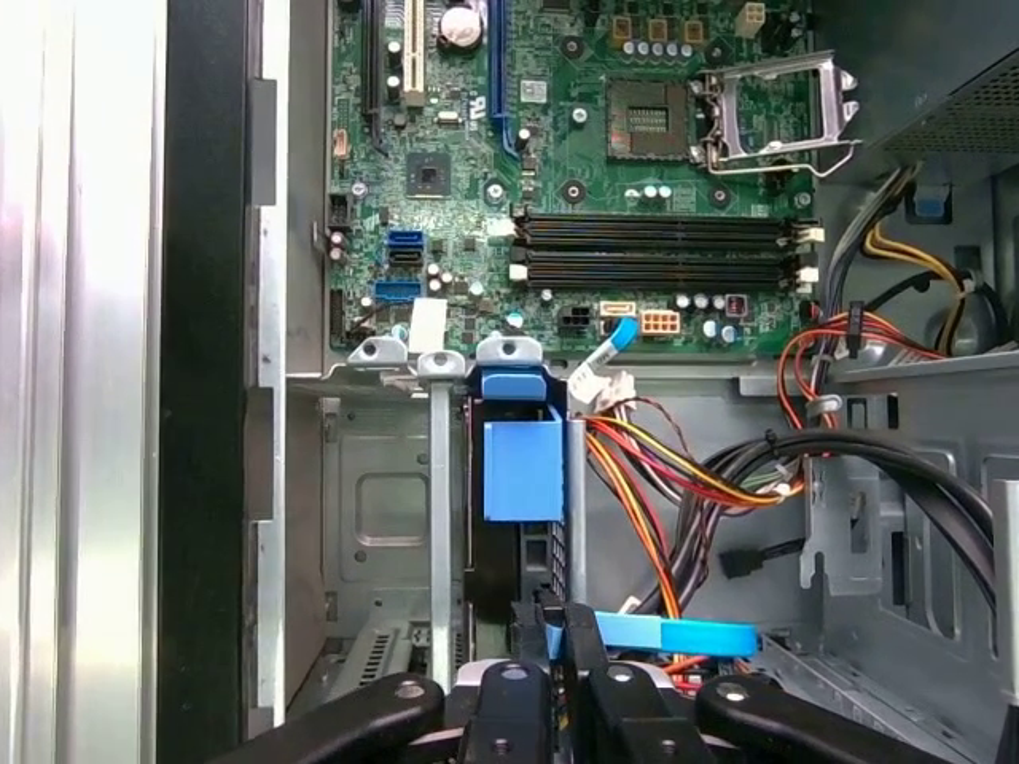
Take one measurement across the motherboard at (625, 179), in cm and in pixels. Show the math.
Actual size ≈ 24.4 cm
Opposite edges: (330, 179), (811, 179)
Size in pixels = 811 - 330 = 481 px
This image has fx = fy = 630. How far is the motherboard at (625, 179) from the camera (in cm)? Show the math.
Distance = focal length · actual size / size in pixels = 630 · 24.4 / 481 = 32.0 cm
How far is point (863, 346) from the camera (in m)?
0.288
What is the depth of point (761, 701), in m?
0.102
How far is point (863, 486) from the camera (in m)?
0.276
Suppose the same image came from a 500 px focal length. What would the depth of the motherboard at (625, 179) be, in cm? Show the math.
Distance = focal length · actual size / size in pixels = 500 · 24.4 / 481 = 25.4 cm
